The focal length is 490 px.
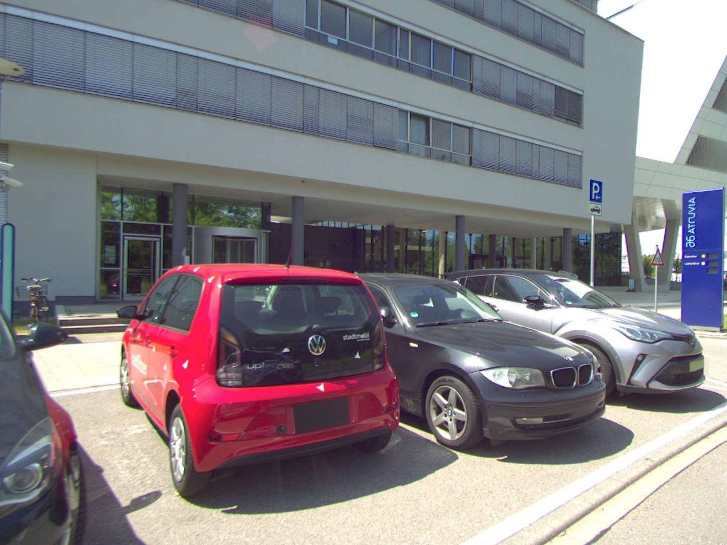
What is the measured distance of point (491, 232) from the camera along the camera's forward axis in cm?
3226

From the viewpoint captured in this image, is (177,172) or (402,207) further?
(402,207)

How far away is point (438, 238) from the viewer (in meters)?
35.5

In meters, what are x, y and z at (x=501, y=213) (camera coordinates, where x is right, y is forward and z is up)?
(6.88, 24.20, 2.81)

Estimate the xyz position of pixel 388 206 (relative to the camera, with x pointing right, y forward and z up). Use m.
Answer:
(1.07, 21.15, 2.71)

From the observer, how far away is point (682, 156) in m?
35.1

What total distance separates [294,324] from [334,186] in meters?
16.2

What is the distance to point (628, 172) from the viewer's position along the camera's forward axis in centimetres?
2913

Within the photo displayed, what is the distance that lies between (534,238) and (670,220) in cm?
1962

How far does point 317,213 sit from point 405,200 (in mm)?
4776

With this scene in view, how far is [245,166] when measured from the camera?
1668 centimetres

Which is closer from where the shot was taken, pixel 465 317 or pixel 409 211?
pixel 465 317

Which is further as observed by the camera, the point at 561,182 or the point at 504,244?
the point at 504,244

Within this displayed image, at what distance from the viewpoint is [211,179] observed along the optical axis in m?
16.8

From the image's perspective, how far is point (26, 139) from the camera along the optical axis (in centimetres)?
1392

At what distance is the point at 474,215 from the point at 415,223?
15.3 ft

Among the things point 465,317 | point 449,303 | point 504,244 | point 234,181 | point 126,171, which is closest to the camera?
point 465,317

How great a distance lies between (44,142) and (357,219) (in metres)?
14.6

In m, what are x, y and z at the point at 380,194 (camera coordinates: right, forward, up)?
(0.71, 20.36, 3.11)

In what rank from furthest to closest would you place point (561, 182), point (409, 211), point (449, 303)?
point (561, 182) > point (409, 211) > point (449, 303)

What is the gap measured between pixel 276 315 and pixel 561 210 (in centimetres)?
2495

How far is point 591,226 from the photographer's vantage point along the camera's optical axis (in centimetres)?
2818

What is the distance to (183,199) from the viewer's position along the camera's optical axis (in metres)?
16.6
